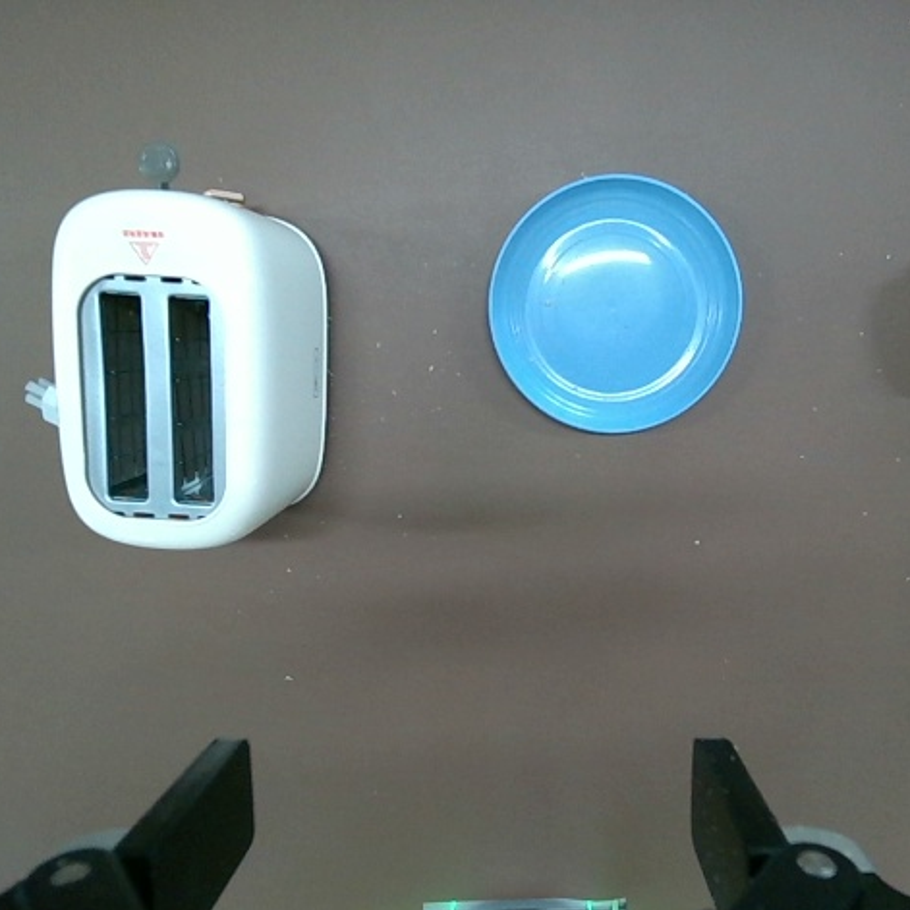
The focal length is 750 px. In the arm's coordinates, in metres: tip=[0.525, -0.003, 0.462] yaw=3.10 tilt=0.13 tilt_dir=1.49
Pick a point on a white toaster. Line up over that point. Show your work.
White toaster: pixel (188, 400)
Where the gripper would land: (512, 422)
Offset right in the picture ~ -0.206 m
Offset up in the picture ~ 0.040 m
Picture right, in the arm's axes = (cos(yaw), sin(yaw)) = (cos(3.10), sin(3.10)) = (-0.999, 0.042)
Picture up, in the arm's axes = (-sin(yaw), cos(yaw)) = (-0.042, -0.999)
Move = offset right * picture right + offset up * picture up = -0.206 * (-0.999, 0.042) + 0.040 * (-0.042, -0.999) = (0.204, -0.049) m
Goal = tip + move = (0.525, -0.003) + (0.204, -0.049) = (0.729, -0.052) m
Length of the move = sqrt(0.204**2 + (-0.049)**2) = 0.210 m
Lined up already (within 0.02 m)? 0.210 >= 0.02, so no
